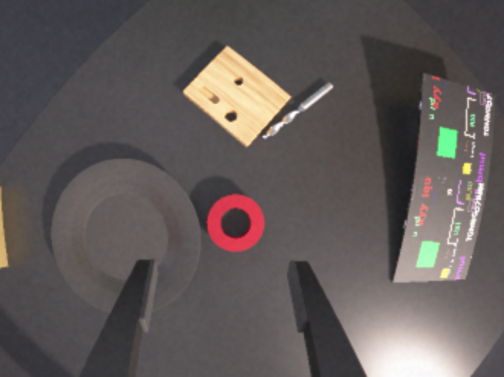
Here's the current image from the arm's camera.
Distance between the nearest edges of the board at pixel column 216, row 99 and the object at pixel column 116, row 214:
3.1in
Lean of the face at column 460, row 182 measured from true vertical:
78°
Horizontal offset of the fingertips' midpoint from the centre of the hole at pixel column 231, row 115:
4.8in
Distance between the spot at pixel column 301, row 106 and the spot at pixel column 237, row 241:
6.5in
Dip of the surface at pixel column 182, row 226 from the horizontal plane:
23°
